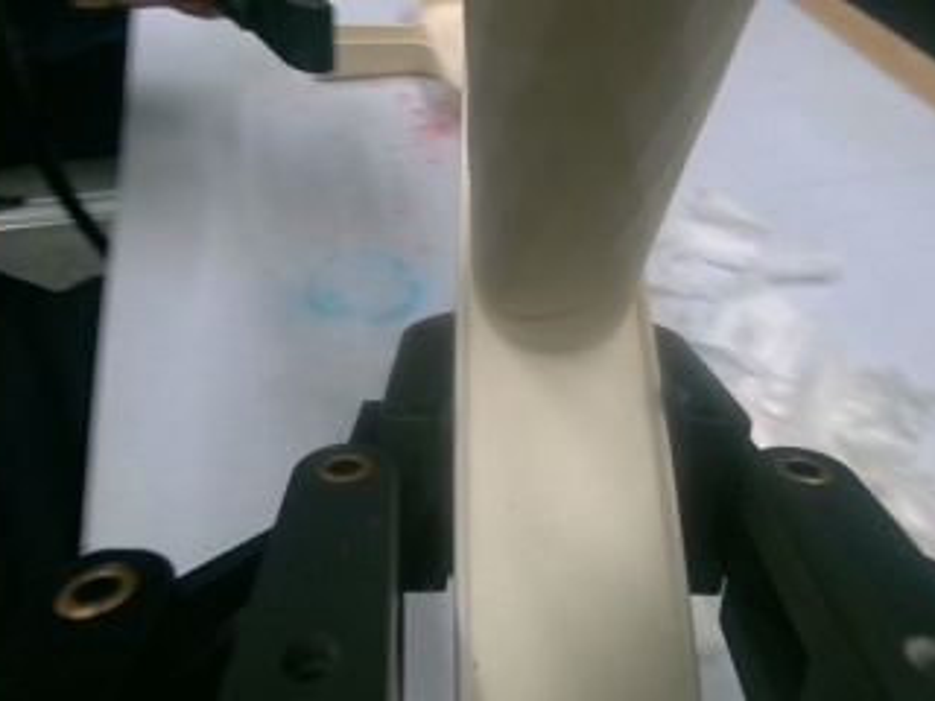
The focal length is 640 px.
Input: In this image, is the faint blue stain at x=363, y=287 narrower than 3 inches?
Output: Yes
